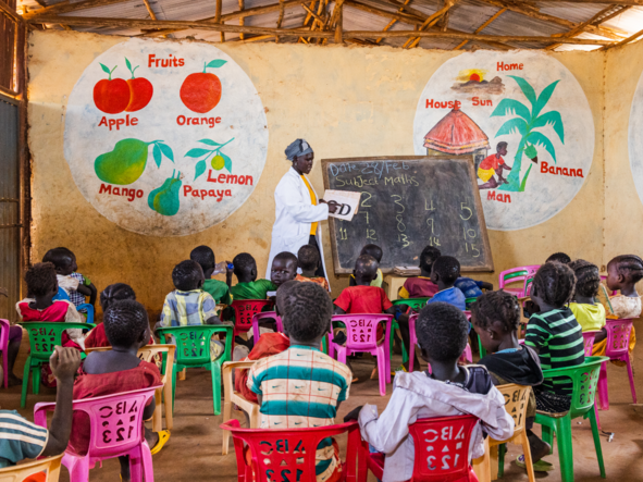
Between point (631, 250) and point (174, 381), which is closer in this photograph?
point (174, 381)

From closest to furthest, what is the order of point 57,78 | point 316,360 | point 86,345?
1. point 316,360
2. point 86,345
3. point 57,78

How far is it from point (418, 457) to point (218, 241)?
515 centimetres

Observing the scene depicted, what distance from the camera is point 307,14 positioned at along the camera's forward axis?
32.5 feet

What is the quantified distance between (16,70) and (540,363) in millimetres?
6062

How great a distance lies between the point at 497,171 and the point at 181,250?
3.98 m

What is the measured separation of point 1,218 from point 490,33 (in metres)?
7.56

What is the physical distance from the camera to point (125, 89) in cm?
630

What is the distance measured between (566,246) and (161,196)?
5.06 m

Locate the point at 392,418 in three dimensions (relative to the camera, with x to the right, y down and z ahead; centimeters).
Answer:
(21, 51, 160)

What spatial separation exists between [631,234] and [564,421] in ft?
17.0

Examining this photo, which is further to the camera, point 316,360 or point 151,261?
point 151,261

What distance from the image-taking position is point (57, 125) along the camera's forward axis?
6.21 meters

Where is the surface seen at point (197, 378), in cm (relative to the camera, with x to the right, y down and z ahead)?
(-92, 102, 413)

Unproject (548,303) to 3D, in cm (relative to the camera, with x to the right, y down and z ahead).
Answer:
(103, 28, 249)

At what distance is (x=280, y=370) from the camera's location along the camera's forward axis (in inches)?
69.0

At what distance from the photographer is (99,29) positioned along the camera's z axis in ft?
27.6

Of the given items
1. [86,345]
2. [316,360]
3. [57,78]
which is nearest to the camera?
[316,360]

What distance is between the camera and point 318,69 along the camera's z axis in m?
6.58

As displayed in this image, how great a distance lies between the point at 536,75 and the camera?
6.86 metres

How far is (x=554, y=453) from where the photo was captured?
2829 millimetres

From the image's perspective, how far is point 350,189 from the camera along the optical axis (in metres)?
6.38

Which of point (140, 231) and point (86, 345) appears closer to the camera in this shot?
point (86, 345)
